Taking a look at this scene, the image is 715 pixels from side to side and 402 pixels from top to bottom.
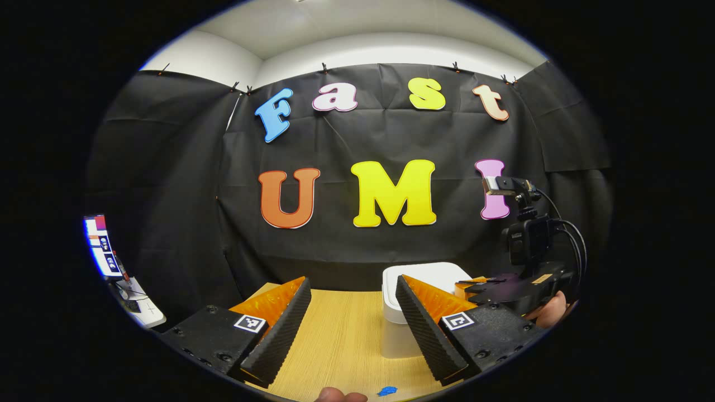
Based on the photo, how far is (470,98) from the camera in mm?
657

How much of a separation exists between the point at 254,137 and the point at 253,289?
88.5cm

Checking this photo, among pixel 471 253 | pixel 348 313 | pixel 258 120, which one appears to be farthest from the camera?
pixel 258 120

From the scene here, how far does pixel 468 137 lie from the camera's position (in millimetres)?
671

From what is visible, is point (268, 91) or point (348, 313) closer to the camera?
point (348, 313)

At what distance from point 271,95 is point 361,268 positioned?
1.162 meters

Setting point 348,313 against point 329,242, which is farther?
point 329,242

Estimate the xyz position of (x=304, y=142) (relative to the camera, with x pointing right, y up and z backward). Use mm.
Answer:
(-227, 318, -740)

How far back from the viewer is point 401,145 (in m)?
0.694

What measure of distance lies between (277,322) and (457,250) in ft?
2.522

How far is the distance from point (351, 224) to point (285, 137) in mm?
556

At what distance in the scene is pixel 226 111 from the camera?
73.9 cm

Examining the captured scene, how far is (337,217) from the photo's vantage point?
0.686 m

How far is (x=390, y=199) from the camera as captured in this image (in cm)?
67.4

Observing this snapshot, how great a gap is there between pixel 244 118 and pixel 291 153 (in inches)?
18.41

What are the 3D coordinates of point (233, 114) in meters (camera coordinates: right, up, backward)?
(-0.751, 0.634, -0.780)

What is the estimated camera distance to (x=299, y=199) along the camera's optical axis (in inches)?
28.15

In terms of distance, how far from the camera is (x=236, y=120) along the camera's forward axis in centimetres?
77.0

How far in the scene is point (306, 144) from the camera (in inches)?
29.06

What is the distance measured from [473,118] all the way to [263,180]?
3.597ft

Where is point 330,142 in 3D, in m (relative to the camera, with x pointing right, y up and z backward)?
(-0.107, 0.306, -0.728)

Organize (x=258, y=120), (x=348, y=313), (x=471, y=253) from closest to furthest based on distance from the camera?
(x=348, y=313) < (x=471, y=253) < (x=258, y=120)
